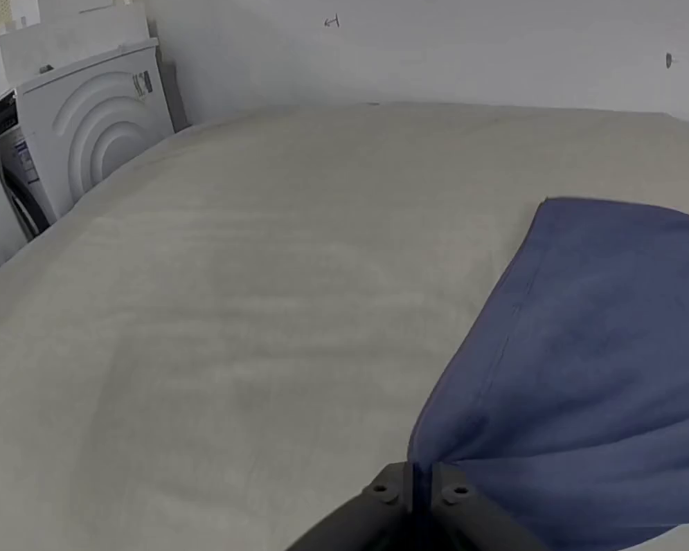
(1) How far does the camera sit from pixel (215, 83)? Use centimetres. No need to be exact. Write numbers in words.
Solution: One hundred twenty-six centimetres.
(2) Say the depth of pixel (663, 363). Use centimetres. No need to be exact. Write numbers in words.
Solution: Twenty-one centimetres.
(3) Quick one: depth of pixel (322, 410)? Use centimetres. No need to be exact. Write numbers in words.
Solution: Twenty-six centimetres.
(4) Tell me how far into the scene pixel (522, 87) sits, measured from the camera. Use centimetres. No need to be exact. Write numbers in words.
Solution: Ninety-five centimetres.
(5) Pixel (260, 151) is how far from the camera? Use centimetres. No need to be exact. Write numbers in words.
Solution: Seventy-six centimetres.
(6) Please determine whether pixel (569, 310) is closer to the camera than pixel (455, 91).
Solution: Yep.
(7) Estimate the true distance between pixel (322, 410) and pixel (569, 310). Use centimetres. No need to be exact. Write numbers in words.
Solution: Twenty centimetres.
